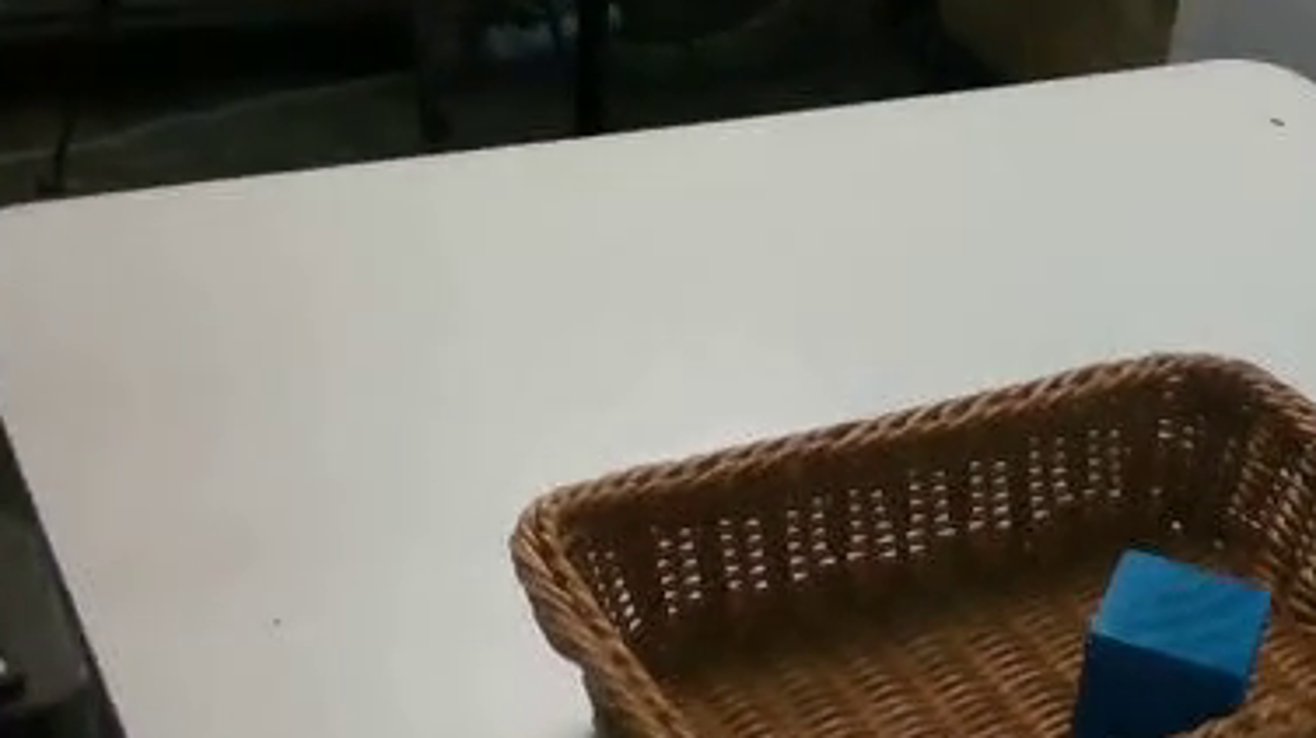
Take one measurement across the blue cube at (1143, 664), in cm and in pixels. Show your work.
Actual size ≈ 5.0 cm
Edges: (1085, 647), (1246, 695)
Size in pixels = √((1246 - 1085)² + (695 - 647)²) = 168 px
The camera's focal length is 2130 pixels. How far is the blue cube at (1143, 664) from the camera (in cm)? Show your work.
Distance from the camera = focal length × actual size / size in pixels = 2130 × 5.0 / 168 = 63.4 cm
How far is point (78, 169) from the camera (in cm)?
259.1
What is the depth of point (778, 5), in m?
2.799
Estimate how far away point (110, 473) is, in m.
0.759
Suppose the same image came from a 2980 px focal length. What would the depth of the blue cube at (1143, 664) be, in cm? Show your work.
Distance from the camera = focal length × actual size / size in pixels = 2980 × 5.0 / 168 = 88.7 cm
